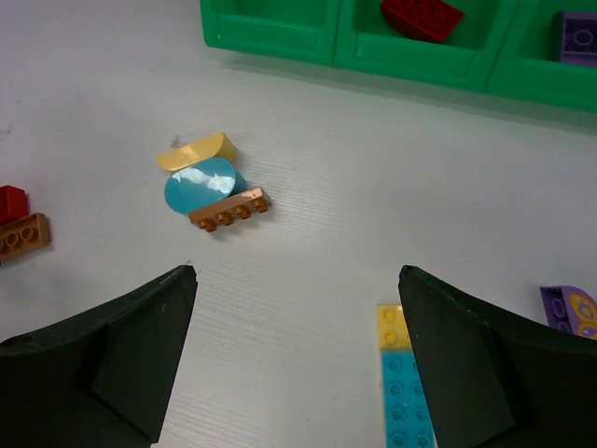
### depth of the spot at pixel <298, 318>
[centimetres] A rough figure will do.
30 cm

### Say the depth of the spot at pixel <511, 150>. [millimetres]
298 mm

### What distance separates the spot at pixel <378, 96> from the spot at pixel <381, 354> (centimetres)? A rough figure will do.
21 cm

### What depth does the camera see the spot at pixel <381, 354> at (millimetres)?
257 mm

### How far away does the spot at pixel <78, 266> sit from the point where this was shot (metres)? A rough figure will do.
0.33 m

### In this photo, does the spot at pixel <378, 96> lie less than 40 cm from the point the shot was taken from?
yes

